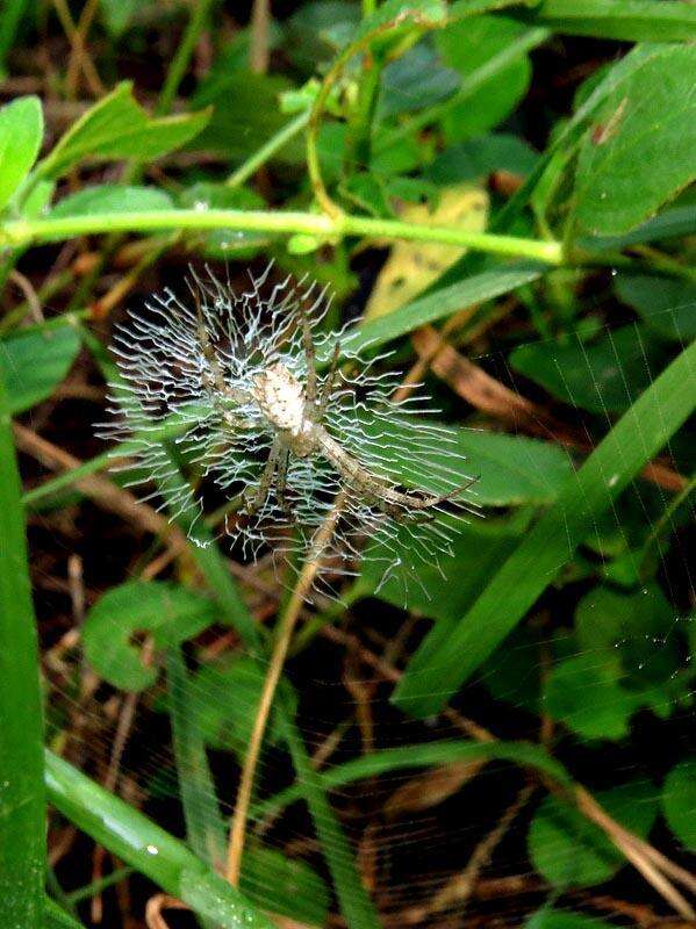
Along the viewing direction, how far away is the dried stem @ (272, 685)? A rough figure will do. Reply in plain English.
About 105 millimeters.
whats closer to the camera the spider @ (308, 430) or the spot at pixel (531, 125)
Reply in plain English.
I'd say the spider @ (308, 430).
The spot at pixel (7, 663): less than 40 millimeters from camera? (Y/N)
N
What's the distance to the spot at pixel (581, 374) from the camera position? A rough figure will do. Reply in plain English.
It's roughly 102 millimeters from the lens.
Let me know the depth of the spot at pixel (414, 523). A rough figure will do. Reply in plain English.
Depth: 95 millimeters.
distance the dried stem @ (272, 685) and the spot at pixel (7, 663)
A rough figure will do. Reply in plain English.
30 millimeters
